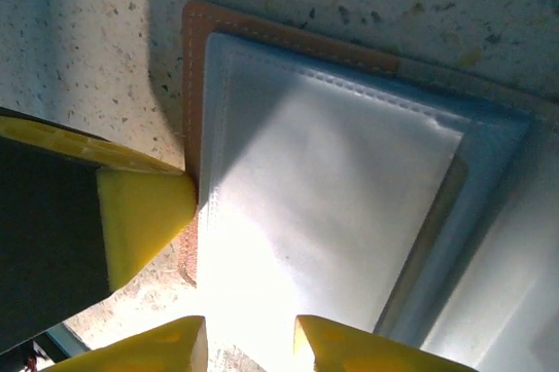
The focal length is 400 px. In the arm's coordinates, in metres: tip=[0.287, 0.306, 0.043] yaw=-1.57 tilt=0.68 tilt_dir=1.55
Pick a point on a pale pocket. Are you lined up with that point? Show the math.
Pale pocket: pixel (325, 213)
Where the gripper would land if lowered straight down: (305, 283)
Offset right in the image: about 0.004 m
Offset up in the image: about 0.024 m
Image right, in the arm's axes = (cos(yaw), sin(yaw)) = (cos(-1.57), sin(-1.57)) = (0.001, -1.000)
Image up, in the arm's axes = (-sin(yaw), cos(yaw)) = (1.000, 0.001)
Move = offset right * image right + offset up * image up = 0.004 * (0.001, -1.000) + 0.024 * (1.000, 0.001) = (0.024, -0.004) m
Target = tip + move = (0.287, 0.306) + (0.024, -0.004) = (0.311, 0.302) m
Length of the move = sqrt(0.024^2 + (-0.004)^2) = 0.024 m
Lined up (within 0.02 m)? 0.024 >= 0.02, so no
